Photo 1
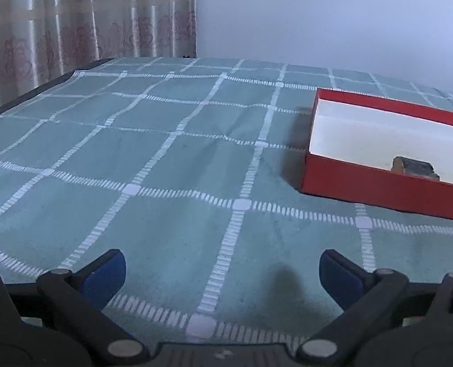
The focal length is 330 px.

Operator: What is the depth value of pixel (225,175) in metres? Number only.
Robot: 0.269
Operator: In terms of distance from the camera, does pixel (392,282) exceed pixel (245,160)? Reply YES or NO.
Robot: NO
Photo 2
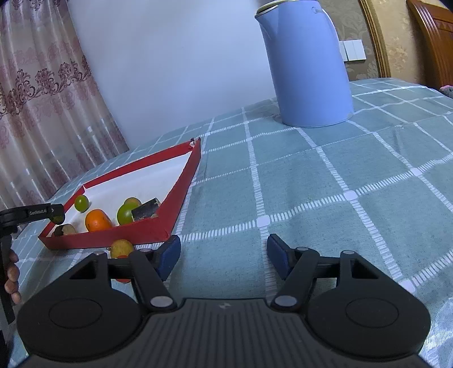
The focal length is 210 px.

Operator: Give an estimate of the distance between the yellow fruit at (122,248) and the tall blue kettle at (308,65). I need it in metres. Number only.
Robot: 0.350
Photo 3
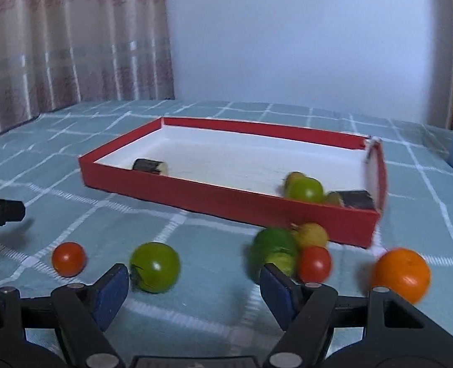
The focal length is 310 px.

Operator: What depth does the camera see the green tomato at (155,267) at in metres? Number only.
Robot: 0.185
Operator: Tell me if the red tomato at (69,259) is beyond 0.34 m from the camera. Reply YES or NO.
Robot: NO
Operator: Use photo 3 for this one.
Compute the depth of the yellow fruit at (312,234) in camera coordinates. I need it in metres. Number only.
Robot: 0.215
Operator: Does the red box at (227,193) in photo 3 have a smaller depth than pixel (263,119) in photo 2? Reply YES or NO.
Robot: YES
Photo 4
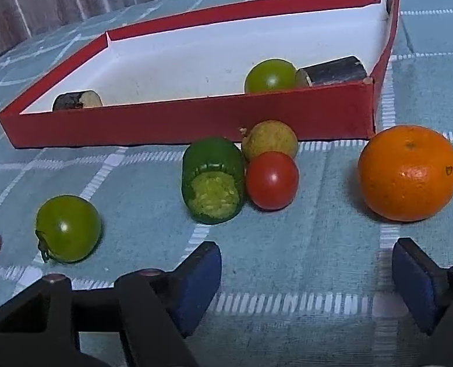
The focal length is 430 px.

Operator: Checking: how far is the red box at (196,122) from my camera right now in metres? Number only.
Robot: 0.252
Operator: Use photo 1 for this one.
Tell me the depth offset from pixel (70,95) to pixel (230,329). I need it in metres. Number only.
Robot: -0.300
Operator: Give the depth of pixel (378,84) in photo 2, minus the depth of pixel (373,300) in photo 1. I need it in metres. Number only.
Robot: 0.331
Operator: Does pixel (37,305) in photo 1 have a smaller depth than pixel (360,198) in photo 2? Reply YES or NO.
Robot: YES
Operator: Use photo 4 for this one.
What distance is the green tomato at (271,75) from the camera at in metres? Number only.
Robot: 0.251
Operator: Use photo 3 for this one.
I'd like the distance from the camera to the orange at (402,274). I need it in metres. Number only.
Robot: 0.167
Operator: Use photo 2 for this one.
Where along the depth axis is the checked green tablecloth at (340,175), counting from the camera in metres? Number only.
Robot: 0.198
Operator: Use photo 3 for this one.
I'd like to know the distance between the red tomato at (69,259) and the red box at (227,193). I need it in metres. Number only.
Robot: 0.135
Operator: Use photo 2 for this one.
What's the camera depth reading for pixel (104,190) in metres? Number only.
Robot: 0.409
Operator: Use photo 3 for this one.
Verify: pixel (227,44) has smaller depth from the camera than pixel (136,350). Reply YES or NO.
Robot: NO
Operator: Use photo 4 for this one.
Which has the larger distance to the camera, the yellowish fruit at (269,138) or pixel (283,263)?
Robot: yellowish fruit at (269,138)
